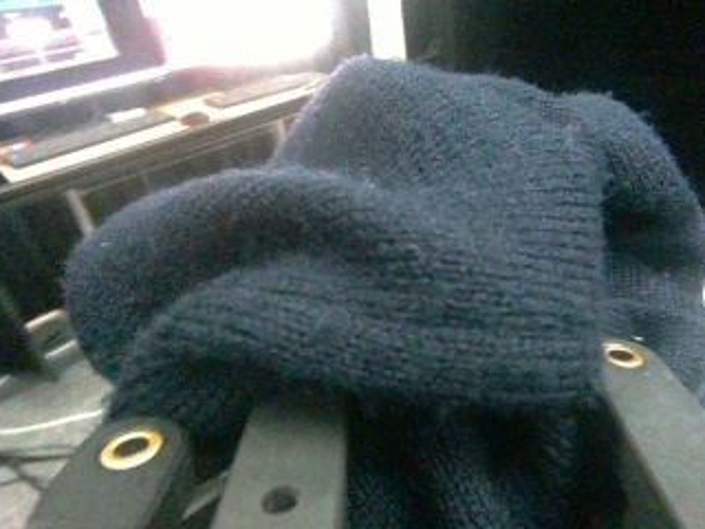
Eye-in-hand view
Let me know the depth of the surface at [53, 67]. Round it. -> ~1.4 meters
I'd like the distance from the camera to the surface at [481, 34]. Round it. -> ~1.4 meters
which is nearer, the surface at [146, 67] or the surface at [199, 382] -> The surface at [199, 382]
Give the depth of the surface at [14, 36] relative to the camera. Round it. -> ~1.4 meters
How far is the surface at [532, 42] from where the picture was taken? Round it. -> ~1.3 meters
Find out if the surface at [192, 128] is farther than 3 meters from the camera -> No
